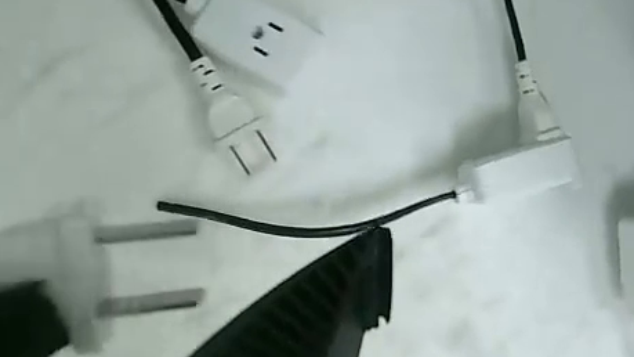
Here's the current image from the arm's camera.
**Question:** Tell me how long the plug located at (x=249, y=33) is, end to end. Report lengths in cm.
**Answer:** Roughly 5.2 centimetres.

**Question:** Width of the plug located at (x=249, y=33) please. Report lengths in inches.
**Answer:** Roughly 1.1 inches.

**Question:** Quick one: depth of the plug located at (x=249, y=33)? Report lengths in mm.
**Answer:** Roughly 257 millimetres.

